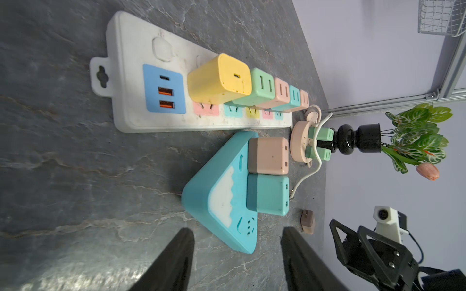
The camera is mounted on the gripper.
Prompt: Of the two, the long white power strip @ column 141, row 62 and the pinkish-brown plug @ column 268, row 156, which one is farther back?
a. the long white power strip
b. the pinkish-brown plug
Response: b. the pinkish-brown plug

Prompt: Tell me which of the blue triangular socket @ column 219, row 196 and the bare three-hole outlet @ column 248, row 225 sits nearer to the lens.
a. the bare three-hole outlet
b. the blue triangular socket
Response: b. the blue triangular socket

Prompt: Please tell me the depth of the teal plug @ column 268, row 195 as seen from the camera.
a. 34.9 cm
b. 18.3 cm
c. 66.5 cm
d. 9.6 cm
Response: b. 18.3 cm

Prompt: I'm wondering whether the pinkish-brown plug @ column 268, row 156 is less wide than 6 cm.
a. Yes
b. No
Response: a. Yes

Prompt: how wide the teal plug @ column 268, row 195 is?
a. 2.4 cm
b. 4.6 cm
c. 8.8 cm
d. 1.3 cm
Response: b. 4.6 cm

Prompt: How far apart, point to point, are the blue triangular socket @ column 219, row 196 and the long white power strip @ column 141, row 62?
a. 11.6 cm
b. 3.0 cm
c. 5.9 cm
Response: a. 11.6 cm

